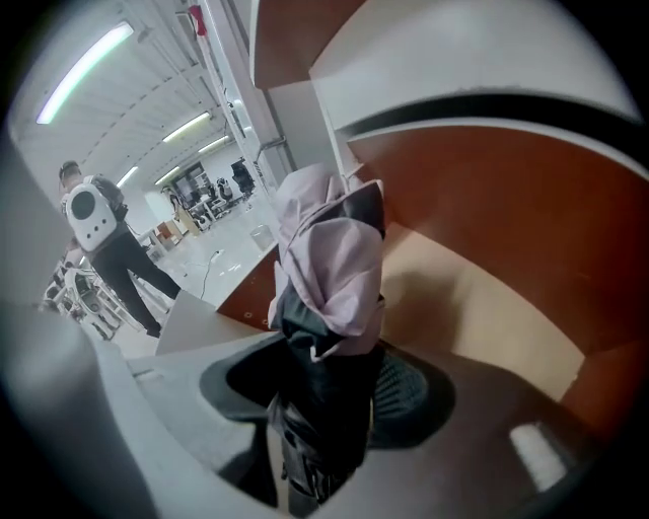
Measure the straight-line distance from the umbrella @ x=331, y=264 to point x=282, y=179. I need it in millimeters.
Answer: It comes to 310 mm.
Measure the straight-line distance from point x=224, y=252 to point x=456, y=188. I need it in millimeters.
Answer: It comes to 2141 mm.
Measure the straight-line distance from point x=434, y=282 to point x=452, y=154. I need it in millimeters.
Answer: It comes to 122 mm.
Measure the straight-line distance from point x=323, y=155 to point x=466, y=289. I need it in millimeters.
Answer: It comes to 361 mm.
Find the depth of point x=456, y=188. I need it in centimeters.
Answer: I'd say 8.4 cm.
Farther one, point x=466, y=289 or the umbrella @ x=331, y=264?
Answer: The more distant is point x=466, y=289.
